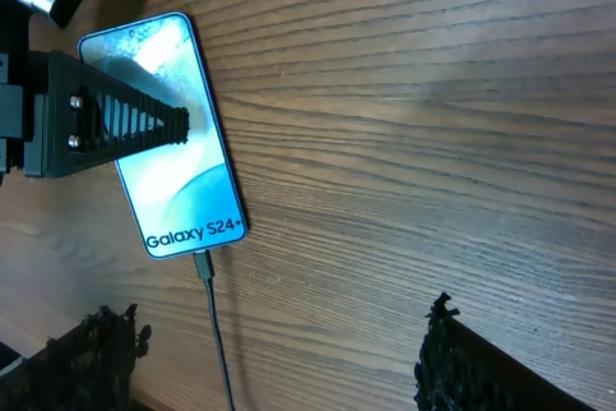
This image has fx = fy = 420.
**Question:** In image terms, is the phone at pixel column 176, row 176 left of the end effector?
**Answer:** Yes

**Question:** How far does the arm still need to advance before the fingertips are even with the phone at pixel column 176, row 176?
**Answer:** The phone at pixel column 176, row 176: 19.8 cm.

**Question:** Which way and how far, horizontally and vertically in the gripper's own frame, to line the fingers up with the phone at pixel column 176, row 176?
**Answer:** It's 7.6 cm left and 4.8 cm down in the gripper's frame.

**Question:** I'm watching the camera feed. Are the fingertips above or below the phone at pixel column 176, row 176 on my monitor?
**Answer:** In the photo, the fingertips are below the phone at pixel column 176, row 176.

